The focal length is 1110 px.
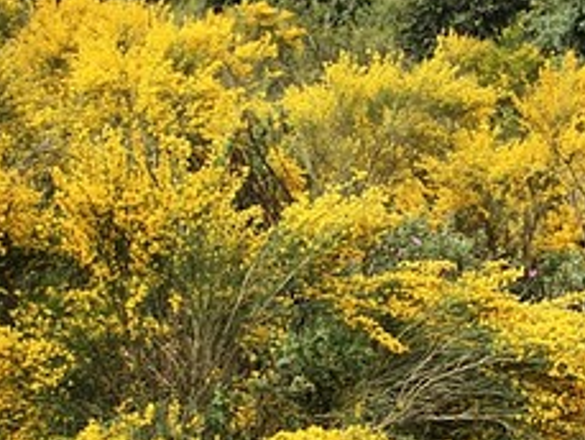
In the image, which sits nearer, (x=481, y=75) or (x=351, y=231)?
(x=351, y=231)

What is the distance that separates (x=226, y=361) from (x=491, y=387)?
1.08 m

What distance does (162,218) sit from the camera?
15.0ft

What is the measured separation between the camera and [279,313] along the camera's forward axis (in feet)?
15.1

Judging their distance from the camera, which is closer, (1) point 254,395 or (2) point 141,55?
(1) point 254,395

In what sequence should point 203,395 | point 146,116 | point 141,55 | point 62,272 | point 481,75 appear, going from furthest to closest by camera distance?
point 481,75 > point 141,55 > point 146,116 > point 62,272 > point 203,395

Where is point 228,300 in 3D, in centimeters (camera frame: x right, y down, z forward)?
(-25, 32, 455)

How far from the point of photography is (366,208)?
465cm

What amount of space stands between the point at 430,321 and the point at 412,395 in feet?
1.23

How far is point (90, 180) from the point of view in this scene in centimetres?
465

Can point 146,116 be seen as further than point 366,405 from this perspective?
Yes

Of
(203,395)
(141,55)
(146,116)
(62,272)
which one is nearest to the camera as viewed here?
(203,395)

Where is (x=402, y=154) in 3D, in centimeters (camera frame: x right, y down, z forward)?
(96, -57, 958)

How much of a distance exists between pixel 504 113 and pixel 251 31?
4.81 metres

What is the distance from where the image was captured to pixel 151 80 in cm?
790

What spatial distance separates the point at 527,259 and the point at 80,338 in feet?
14.1

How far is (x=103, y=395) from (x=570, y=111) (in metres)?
7.60

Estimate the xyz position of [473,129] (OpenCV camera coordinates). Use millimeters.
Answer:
(1875, -937, 11325)

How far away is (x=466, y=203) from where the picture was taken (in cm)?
868

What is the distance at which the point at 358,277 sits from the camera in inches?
189

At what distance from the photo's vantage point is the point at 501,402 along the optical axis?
4555mm

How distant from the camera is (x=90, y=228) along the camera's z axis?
4641 millimetres

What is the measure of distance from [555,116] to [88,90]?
4.82 meters
